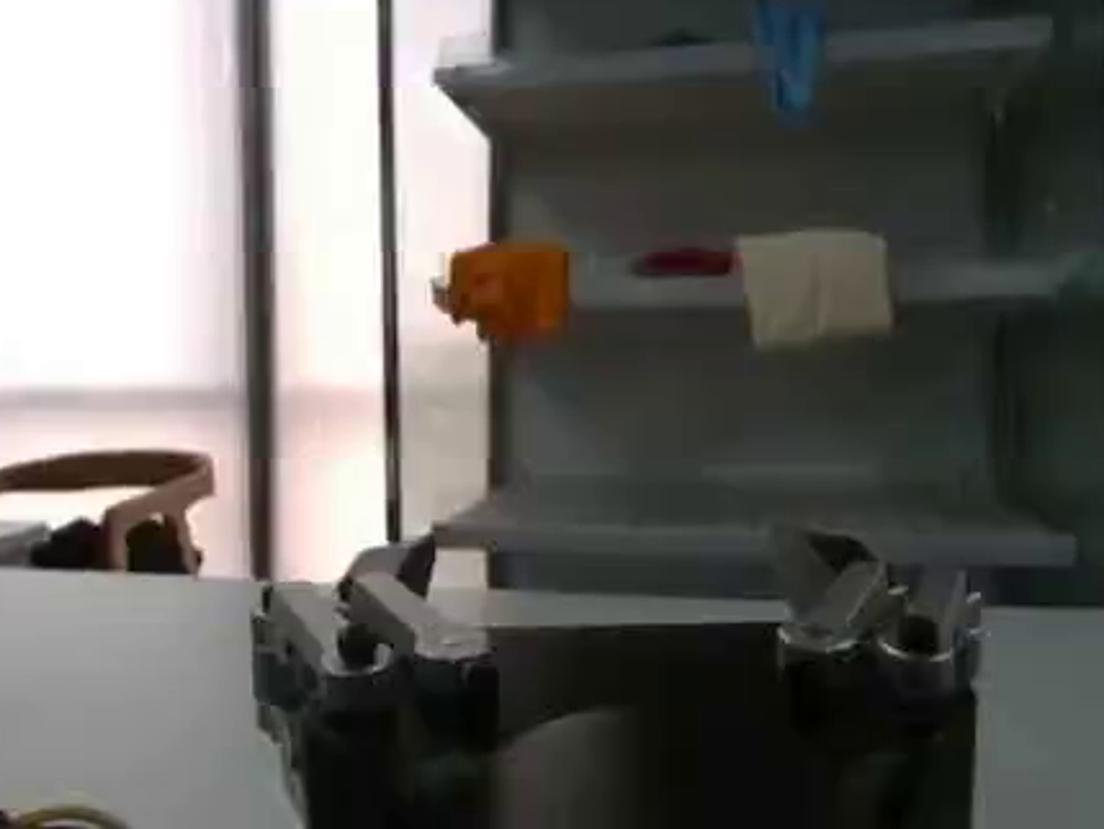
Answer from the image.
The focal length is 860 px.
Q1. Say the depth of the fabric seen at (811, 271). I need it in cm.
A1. 118.5 cm

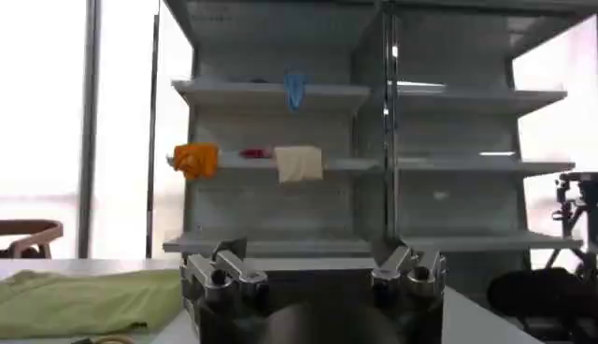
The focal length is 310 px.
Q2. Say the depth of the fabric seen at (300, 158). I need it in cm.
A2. 134.5 cm

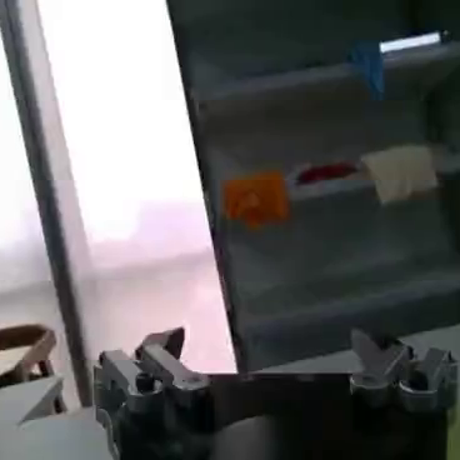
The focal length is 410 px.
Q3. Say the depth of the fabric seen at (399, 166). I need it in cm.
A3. 122.7 cm

